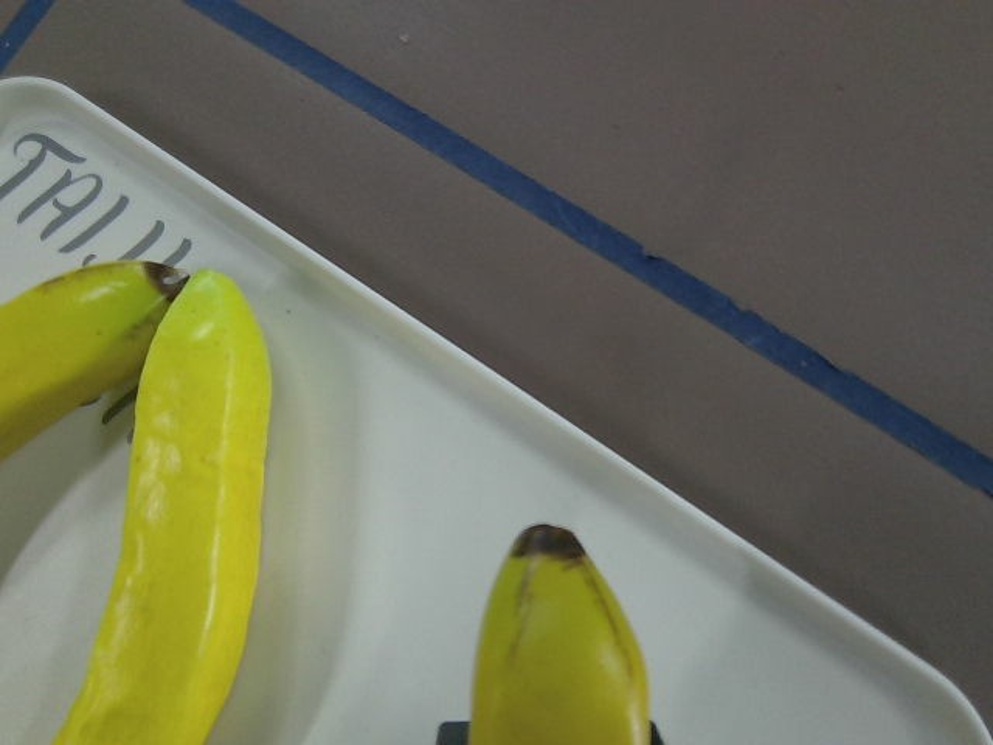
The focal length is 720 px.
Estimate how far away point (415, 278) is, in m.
0.225
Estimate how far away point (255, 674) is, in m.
0.208
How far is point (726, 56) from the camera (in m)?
0.227
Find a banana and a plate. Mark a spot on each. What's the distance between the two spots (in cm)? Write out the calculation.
Banana: at (560, 679), depth ≈ 12.3 cm
Plate: at (411, 461), depth ≈ 21.4 cm
Offset across the image ≈ 4.5 cm
Depth offset = 21.4 - 12.3 = 9.1 cm
Distance = √(offset across the image² + depth offset²) = √(4.5² + 9.1²) = 10.2 cm
